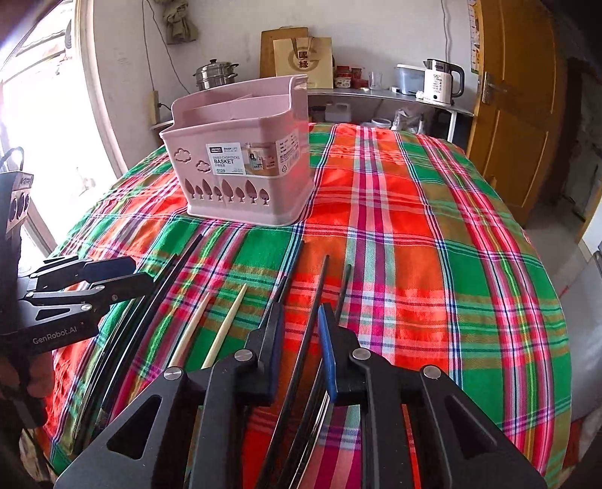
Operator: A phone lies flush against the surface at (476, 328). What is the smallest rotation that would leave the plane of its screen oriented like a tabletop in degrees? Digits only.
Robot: 0
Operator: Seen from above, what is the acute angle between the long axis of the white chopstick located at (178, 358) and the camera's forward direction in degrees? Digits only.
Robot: 18
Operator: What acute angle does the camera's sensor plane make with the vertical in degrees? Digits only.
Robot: 44
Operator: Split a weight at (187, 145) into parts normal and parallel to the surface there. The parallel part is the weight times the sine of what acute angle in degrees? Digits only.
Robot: 86
